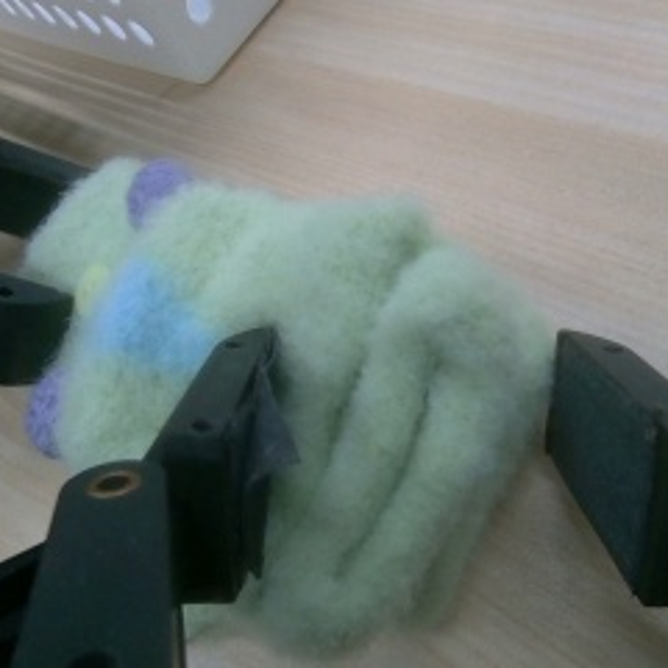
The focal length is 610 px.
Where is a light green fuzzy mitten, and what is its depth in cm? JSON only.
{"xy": [413, 340], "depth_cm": 8.8}
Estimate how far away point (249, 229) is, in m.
0.100
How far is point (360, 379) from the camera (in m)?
0.092
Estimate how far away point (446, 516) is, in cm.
8.7
